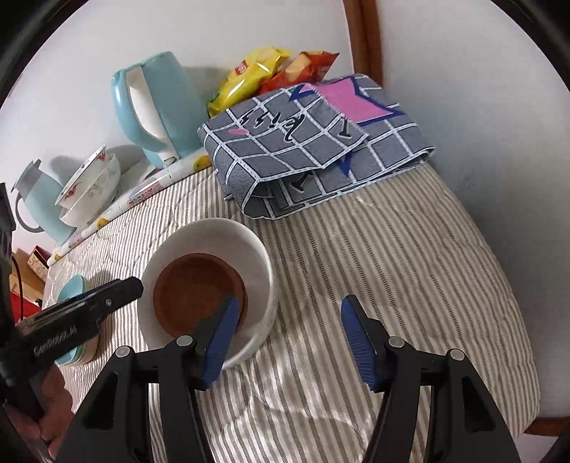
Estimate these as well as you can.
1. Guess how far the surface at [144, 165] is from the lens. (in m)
0.394 metres
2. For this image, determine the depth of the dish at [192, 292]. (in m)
0.157 metres
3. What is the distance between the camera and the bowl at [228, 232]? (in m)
0.170 metres
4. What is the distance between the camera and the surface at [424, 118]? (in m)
0.322 metres
